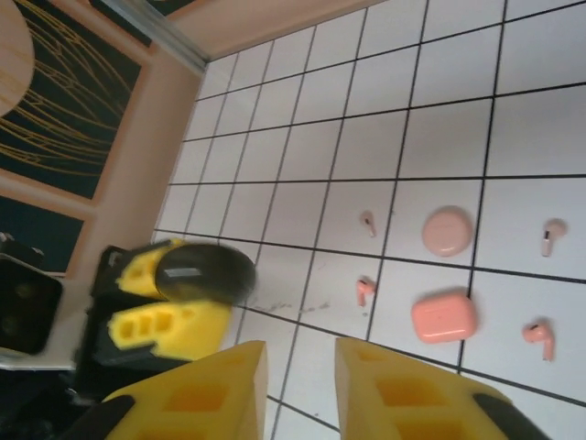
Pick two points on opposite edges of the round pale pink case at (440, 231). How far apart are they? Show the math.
True size: about 4.9 cm
Opposite edges: (422, 231), (472, 231)
Size in pixels = 472 - 422 = 50 px
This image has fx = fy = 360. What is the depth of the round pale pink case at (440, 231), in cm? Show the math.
Depth = focal length * true size / size in pixels = 360 * 4.9 / 50 = 35.3 cm
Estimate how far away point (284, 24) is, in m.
0.69
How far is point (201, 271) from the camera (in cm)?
15.9
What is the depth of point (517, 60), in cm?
40.6
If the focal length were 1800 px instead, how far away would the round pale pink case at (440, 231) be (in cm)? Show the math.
Depth = focal length * true size / size in pixels = 1800 * 4.9 / 50 = 176.4 cm
